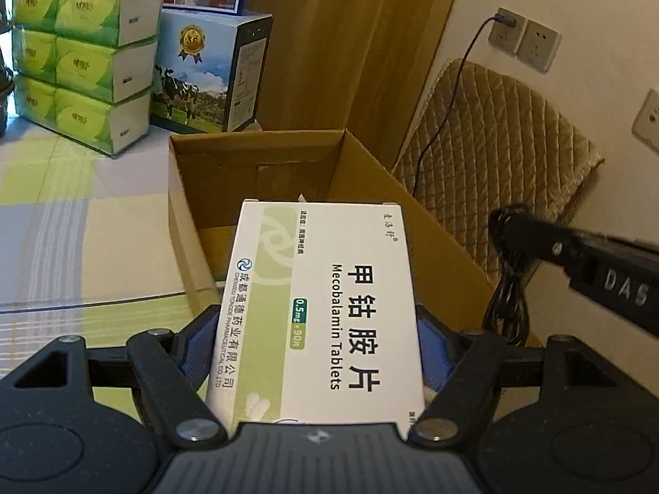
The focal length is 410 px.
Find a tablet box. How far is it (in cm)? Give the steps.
Position in the image: (326, 303)
Edge pixels: (221, 309), (414, 319)
Size in the image = sqrt((414 - 221)^2 + (319 - 309)^2) = 193 px
Physical size ≈ 6.8 cm
Depth = focal length * physical size / size in the image = 410 * 6.8 / 193 = 14.4 cm
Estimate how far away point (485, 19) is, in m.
0.790
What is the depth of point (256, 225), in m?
0.167
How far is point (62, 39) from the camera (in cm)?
46.9
